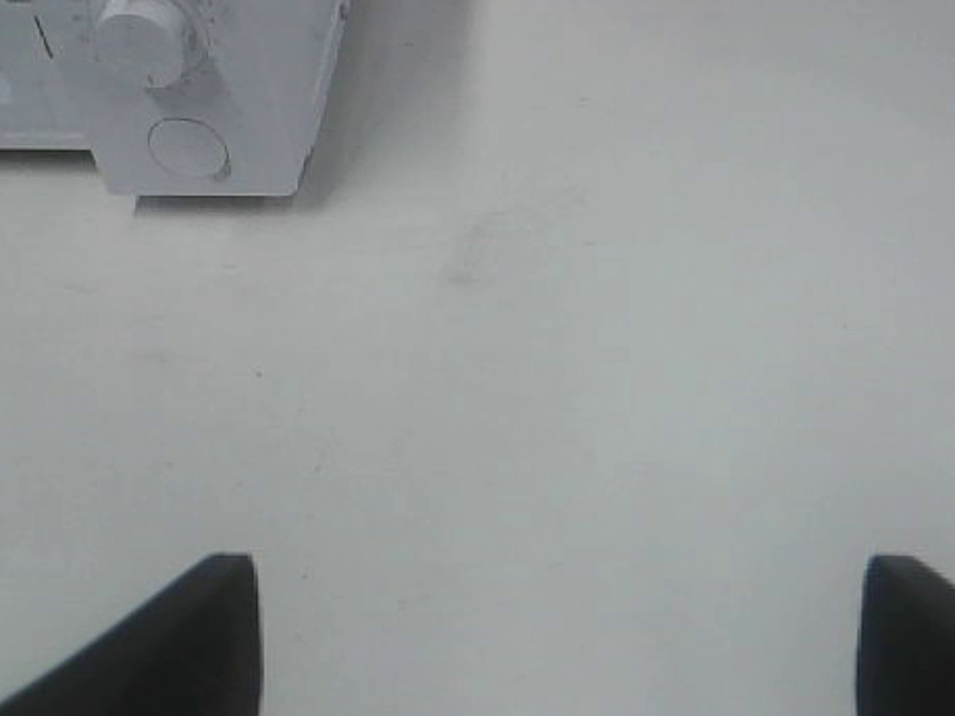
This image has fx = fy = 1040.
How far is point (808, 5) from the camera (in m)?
0.672
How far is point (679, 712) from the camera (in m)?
0.356
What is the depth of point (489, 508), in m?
0.411
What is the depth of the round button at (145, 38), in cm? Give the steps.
Real size ≈ 4.0 cm
Edges: (112, 72), (177, 7)
Size in the image = √((177 - 112)² + (72 - 7)²) = 92 px
Distance = focal length · real size / size in the image = 1040 · 4.0 / 92 = 45.2 cm
